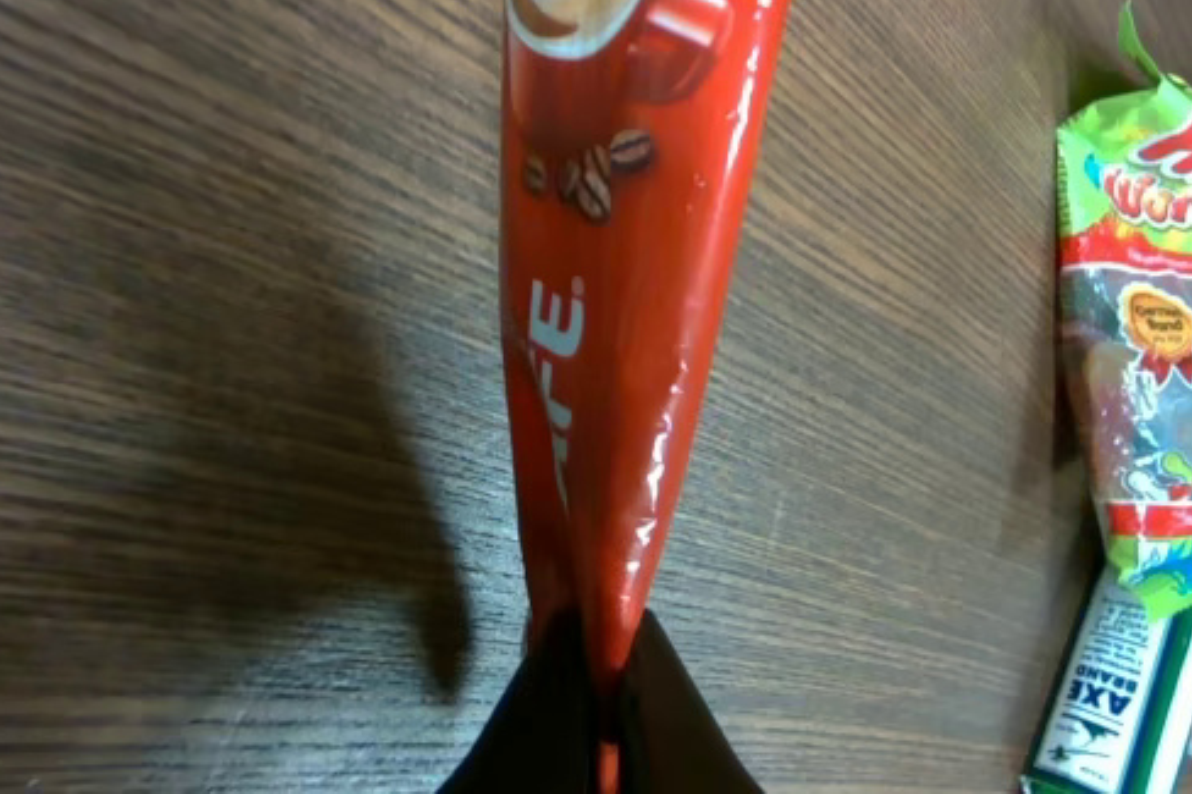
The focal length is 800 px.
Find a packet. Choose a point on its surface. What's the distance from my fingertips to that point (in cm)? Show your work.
Where the fingertips would meet: pixel (601, 643), depth ~ 9.5 cm
Packet: pixel (1183, 174), depth ~ 22.3 cm
Ahead = object depth - fingertip depth = 22.3 - 9.5 = 12.8 cm
Right of the fingertips ~ 16.6 cm
Down from the fingertips ~ -8.6 cm
Distance = sqrt(ahead**2 + right**2 + down**2) = sqrt(12.8**2 + 16.6**2 + (-8.6)**2) = 22.7 cm
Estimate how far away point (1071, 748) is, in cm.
22.8
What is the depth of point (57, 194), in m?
0.08
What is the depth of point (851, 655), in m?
0.17
